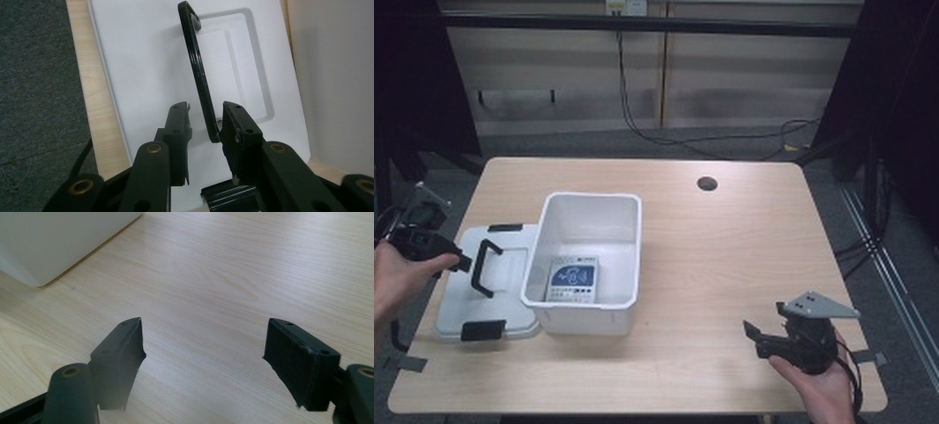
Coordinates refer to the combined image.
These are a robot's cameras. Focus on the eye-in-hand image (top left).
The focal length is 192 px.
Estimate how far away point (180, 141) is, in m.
0.078
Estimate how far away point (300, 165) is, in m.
0.063
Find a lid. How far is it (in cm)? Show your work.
Location: (145, 66)
Edges: (116, 110), (294, 72)
Apparent size = sqrt((294 - 116)^2 + (110 - 72)^2) = 182 px
Physical size ≈ 18.0 cm
Distance = focal length * physical size / apparent size = 192 * 18.0 / 182 = 19.0 cm
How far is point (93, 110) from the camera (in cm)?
18.6
